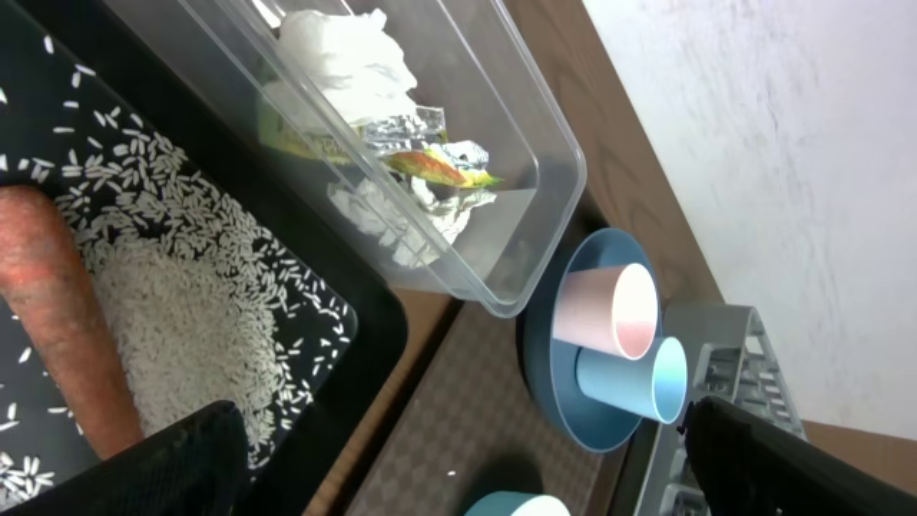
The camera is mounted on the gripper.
Suppose an object were set at the exact midpoint of the light blue cup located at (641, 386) and the carrot. Would it show up right of the light blue cup in the image? Return JSON. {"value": "no"}
With view-space z negative in front of the camera, would the light blue cup or the carrot have a z of smaller magnitude? Answer the carrot or the light blue cup. Return JSON. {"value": "the carrot"}
If a caption for this image read 'the carrot is on the right, the light blue cup is on the left', would the caption contain an error? Return JSON. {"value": "yes"}
Cutting away the image from the top down, is the carrot gone before the light blue cup? Return JSON. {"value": "yes"}
Trimming the image upward from its lower edge, which of the carrot or the light blue cup is the first to be trimmed off? Return JSON. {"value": "the light blue cup"}
